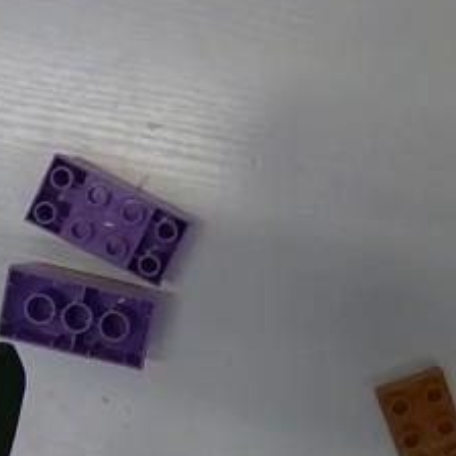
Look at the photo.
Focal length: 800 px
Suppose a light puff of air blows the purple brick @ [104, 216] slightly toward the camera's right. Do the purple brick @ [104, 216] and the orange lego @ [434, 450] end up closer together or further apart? closer together
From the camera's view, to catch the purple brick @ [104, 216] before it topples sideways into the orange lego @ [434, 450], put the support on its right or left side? right
